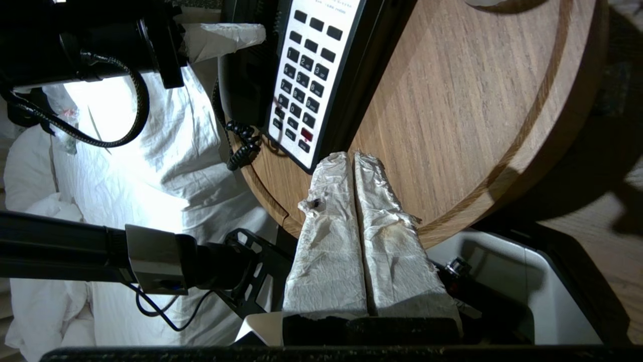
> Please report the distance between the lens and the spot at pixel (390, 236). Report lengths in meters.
About 0.084 meters.
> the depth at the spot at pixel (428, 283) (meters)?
About 0.073 meters.
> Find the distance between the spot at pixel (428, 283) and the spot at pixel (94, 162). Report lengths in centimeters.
About 122.5 centimeters.
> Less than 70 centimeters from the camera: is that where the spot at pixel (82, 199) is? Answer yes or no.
No.
